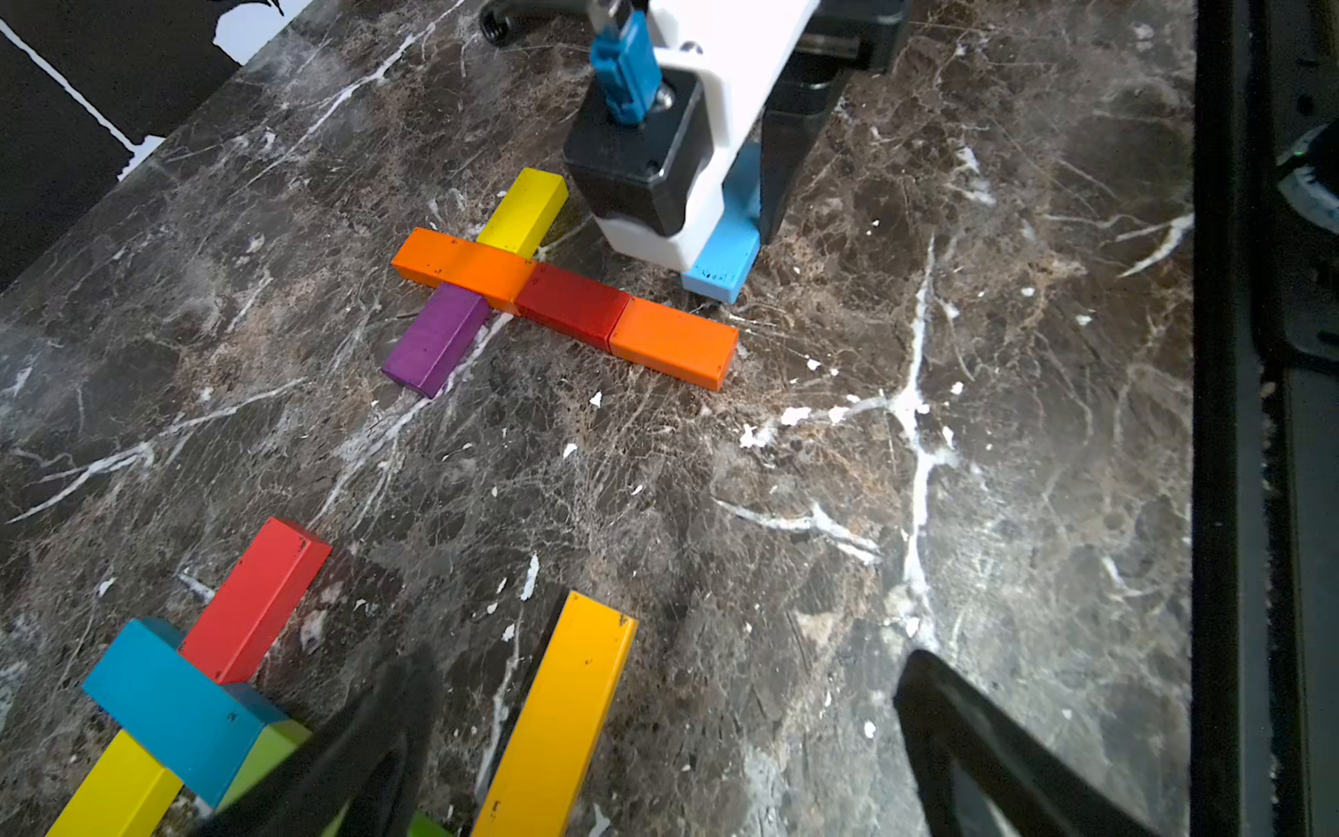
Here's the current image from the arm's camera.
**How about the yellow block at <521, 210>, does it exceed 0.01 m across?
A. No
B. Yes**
B

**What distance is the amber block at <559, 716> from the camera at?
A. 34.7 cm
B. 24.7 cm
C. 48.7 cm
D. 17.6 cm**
D

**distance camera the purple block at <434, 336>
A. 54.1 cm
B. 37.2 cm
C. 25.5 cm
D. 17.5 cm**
C

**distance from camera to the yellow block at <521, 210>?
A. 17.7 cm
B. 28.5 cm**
B

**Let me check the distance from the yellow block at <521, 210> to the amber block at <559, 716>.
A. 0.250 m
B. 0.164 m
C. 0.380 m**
A

